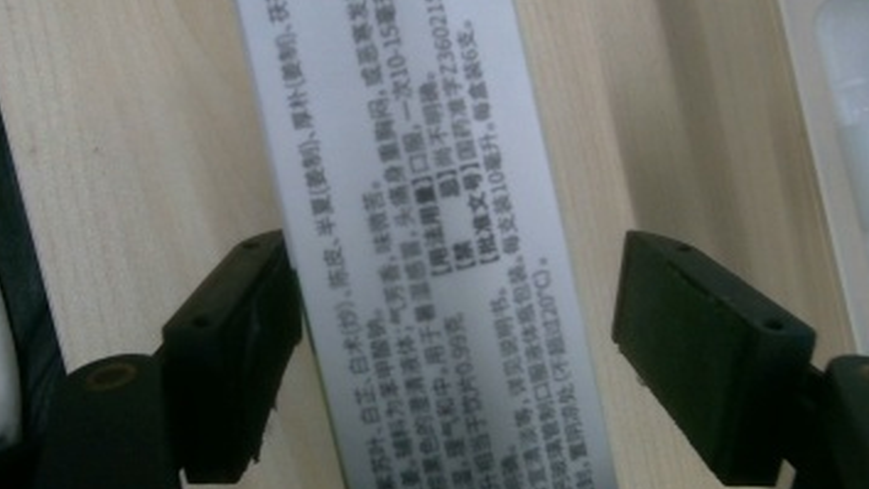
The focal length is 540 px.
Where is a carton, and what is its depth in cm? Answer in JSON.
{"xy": [406, 239], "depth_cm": 5.0}
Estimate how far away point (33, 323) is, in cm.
22.8
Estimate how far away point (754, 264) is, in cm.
15.6
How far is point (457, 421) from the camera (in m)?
0.051
